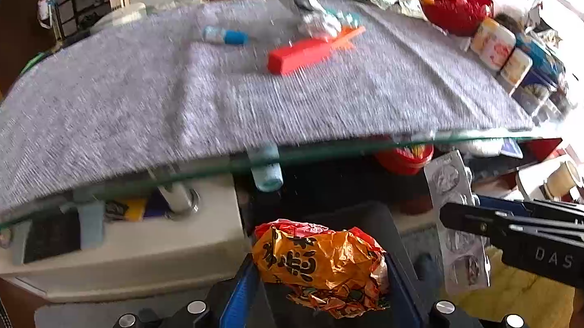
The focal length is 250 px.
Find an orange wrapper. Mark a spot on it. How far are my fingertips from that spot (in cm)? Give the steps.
Where the fingertips would meet: pixel (322, 260), depth: about 13.1 cm
Orange wrapper: pixel (336, 273), depth: about 9.7 cm
Ahead = object depth - fingertip depth = 9.7 - 13.1 = -3.4 cm
Right of the fingertips: about 0.6 cm
Down from the fingertips: about -0.3 cm
Distance = sqrt(ahead^2 + right^2 + down^2) = sqrt((-3.4)^2 + 0.6^2 + (-0.3)^2) = 3.5 cm
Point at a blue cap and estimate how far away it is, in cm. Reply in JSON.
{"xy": [231, 37], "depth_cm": 24.0}
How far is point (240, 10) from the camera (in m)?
0.319
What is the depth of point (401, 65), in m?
0.287
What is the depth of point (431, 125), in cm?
22.6
